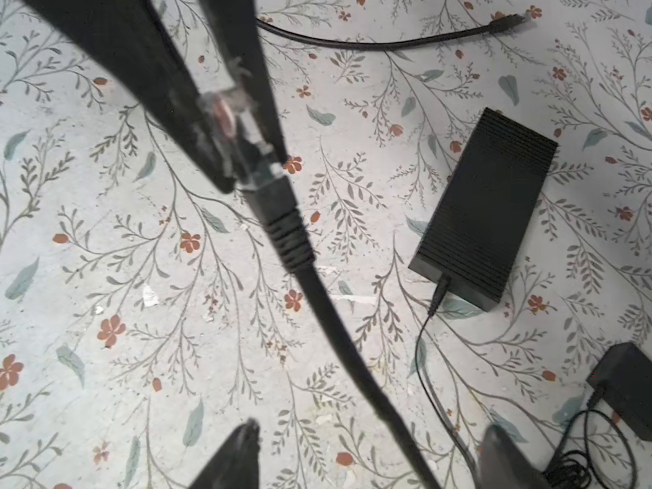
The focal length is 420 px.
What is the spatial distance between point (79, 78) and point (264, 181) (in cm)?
36.0

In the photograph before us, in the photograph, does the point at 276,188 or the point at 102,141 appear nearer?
the point at 276,188

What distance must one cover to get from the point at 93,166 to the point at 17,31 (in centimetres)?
15.6

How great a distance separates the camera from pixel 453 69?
372 mm

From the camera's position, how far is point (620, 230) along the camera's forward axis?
12.63 inches

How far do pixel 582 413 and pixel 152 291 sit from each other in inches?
12.29

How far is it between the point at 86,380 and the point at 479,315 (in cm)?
27.0

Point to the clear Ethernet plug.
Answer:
[234, 130]

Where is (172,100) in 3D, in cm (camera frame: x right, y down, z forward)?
(-3.0, -2.7, 8.5)

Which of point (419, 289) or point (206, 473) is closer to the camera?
point (206, 473)

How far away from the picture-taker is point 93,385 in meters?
0.298

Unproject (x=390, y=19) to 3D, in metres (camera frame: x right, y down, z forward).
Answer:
(0.064, -0.208, 0.391)

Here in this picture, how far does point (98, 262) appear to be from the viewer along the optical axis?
1.059 ft

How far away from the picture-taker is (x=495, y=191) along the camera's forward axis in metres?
0.306

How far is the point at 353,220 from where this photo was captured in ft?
1.079

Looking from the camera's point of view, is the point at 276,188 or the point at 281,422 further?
the point at 281,422

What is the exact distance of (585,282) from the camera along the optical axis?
30.9 centimetres

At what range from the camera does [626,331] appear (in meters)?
0.297
